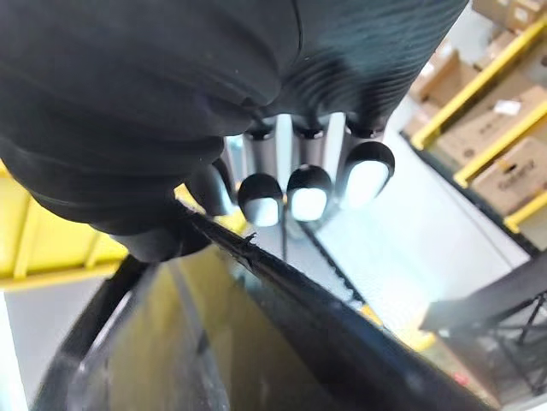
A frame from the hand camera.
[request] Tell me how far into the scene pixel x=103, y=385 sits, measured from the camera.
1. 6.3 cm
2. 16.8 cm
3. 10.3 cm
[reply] 3
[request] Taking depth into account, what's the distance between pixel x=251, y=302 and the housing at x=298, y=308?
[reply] 1.6 cm
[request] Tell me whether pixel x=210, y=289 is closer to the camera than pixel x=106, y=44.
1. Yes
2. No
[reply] 2
